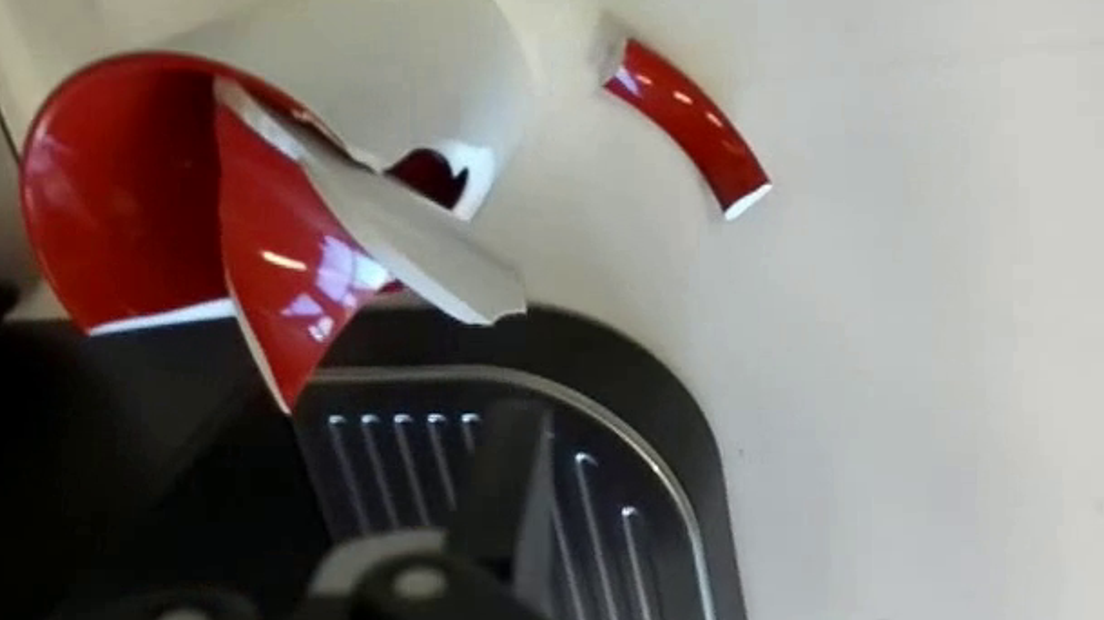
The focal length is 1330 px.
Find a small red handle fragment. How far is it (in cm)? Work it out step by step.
Location: (689, 125)
Edge pixels: (620, 55), (758, 199)
Size in pixels = √((758 − 620)² + (199 − 55)²) = 199 px
Actual size ≈ 5.3 cm
Distance = focal length × actual size ÷ size in pixels = 1330 × 5.3 ÷ 199 = 35.4 cm
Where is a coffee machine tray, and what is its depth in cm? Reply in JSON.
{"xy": [642, 528], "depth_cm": 38.6}
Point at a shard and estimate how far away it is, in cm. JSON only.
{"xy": [294, 261], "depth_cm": 30.7}
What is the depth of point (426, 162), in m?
0.318
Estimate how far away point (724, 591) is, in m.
0.412
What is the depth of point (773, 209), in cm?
37.1
